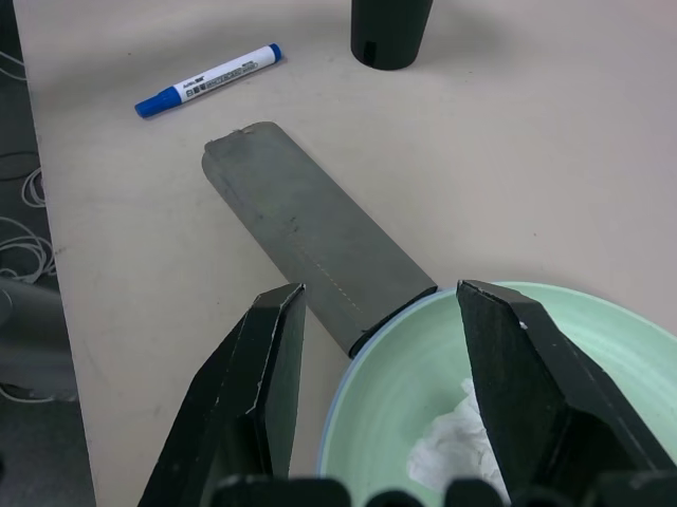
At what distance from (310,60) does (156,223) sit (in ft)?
0.509

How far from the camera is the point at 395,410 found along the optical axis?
5.48 inches

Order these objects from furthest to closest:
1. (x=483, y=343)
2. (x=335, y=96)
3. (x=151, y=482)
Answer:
(x=335, y=96), (x=483, y=343), (x=151, y=482)

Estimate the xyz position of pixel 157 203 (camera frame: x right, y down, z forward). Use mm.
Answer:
(-91, -27, 215)

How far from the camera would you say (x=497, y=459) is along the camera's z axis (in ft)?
0.249

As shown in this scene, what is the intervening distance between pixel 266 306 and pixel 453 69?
26.8 cm

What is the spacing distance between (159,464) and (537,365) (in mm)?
55

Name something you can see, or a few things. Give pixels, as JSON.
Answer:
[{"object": "crumpled white tissue", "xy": [455, 449]}]

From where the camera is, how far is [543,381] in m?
0.061

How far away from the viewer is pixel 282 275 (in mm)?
189

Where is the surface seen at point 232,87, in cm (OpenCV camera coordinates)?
(-6.4, -10.7, 26.2)

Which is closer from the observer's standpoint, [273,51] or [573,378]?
[573,378]

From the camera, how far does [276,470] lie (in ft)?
0.210

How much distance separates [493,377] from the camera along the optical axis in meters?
0.078

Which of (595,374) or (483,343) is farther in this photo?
(483,343)

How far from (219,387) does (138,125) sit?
22.7 cm

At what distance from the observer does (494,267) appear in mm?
198

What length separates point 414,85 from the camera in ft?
0.898
